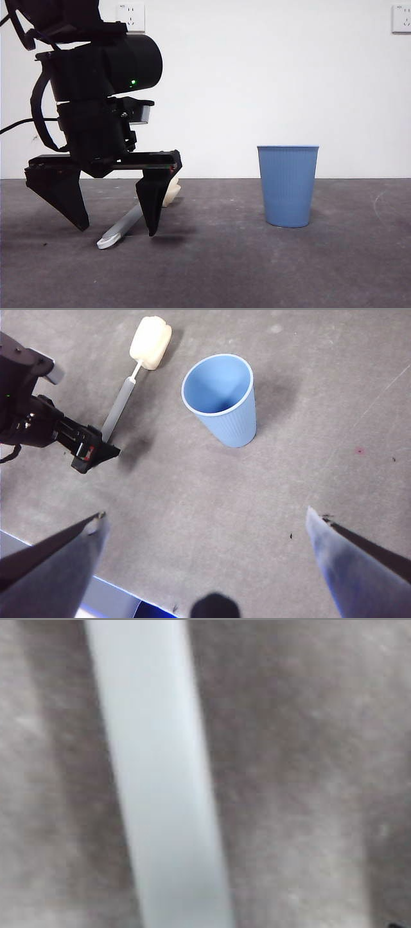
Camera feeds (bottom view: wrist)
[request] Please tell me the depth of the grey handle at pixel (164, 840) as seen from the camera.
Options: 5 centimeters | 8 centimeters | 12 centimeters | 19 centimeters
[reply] 12 centimeters
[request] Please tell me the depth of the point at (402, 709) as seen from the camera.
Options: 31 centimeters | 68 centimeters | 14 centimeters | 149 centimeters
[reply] 14 centimeters
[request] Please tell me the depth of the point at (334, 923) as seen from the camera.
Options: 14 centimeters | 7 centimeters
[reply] 14 centimeters
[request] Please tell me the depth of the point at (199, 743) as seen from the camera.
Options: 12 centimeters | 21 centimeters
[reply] 12 centimeters
